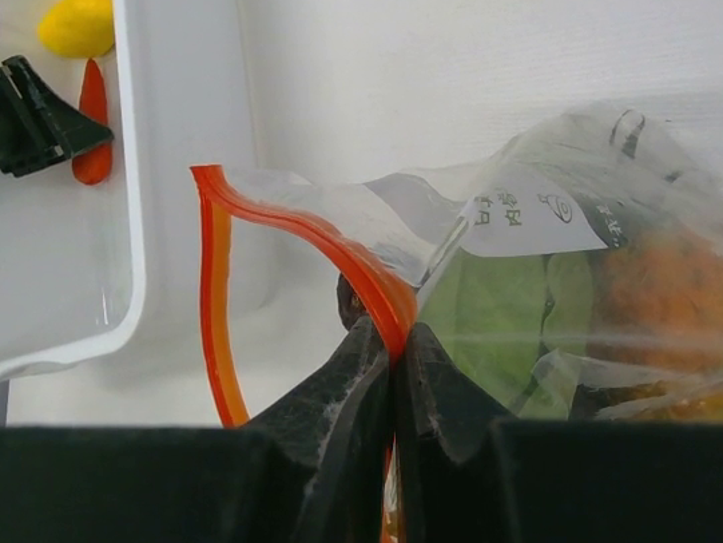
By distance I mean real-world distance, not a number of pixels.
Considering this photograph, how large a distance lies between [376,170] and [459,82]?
0.09m

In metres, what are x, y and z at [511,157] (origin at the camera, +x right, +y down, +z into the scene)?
(0.095, -0.072, 0.354)

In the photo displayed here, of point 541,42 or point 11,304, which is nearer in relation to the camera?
point 541,42

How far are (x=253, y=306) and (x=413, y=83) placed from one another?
22.0cm

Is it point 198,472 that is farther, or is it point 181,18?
point 181,18

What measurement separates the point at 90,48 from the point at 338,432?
0.65 m

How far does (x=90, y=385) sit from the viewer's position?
24.95 inches

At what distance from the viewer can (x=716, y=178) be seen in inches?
11.74

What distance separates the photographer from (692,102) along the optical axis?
1.004ft

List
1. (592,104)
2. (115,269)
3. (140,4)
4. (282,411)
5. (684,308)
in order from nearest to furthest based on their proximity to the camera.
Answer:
(282,411)
(684,308)
(592,104)
(140,4)
(115,269)

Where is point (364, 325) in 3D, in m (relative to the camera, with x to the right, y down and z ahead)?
(0.001, 0.012, 0.137)

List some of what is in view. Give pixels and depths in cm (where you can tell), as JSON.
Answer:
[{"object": "zipper", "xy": [296, 224]}, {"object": "orange pineapple", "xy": [695, 300], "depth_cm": 28.7}]

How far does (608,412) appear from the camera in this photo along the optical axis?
297 mm

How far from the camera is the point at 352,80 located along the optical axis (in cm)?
44.4

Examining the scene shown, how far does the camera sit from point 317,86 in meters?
0.46

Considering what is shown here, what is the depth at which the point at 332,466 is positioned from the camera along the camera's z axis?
2.57 inches

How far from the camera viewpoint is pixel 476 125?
15.13 inches

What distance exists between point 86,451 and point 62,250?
0.63 m
